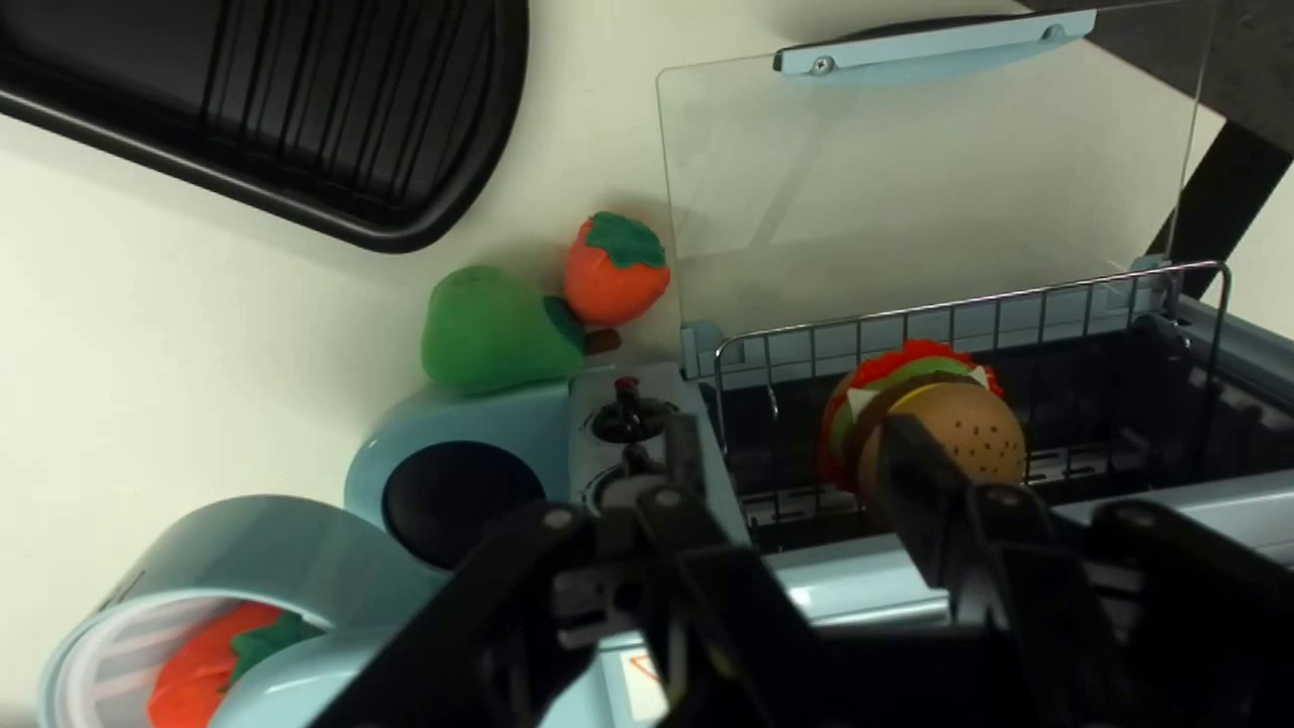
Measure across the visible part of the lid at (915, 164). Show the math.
True size: about 27.6 cm
Endpoints: (670, 203), (1193, 121)
Apparent size = sqrt((1193 - 670)^2 + (203 - 121)^2) = 529 px
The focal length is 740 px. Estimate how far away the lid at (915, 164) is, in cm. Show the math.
Distance from the camera = focal length * true size / apparent size = 740 * 27.6 / 529 = 38.6 cm
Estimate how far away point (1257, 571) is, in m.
0.105
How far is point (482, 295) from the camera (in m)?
0.351
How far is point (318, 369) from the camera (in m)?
0.409
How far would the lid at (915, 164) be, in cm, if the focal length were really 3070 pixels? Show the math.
Distance from the camera = focal length * true size / apparent size = 3070 * 27.6 / 529 = 160.2 cm
